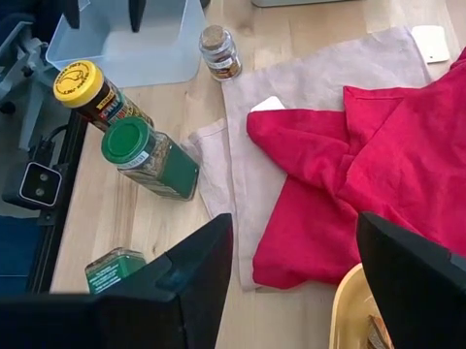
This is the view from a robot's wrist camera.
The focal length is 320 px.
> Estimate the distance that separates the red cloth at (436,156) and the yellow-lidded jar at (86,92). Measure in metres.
0.335 metres
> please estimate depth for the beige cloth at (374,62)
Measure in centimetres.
36.1 centimetres
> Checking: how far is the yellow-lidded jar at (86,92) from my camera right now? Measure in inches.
11.8 inches
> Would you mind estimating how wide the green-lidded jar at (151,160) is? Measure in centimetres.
5.0 centimetres
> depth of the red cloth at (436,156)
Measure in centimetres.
29.2 centimetres
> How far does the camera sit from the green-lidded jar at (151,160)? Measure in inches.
10.7 inches
